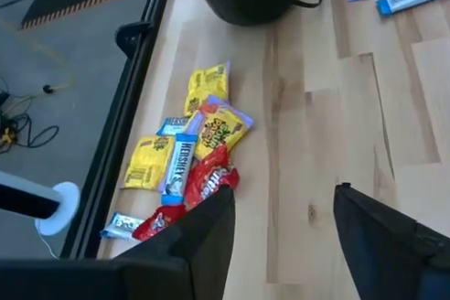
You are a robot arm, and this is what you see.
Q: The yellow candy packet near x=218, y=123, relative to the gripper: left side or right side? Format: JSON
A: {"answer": "left"}
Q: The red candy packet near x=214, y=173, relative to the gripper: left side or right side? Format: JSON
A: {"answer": "left"}
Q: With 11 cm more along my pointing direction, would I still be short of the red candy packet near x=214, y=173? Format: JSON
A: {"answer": true}
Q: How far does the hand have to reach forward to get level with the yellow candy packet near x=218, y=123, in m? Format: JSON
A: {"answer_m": 0.274}
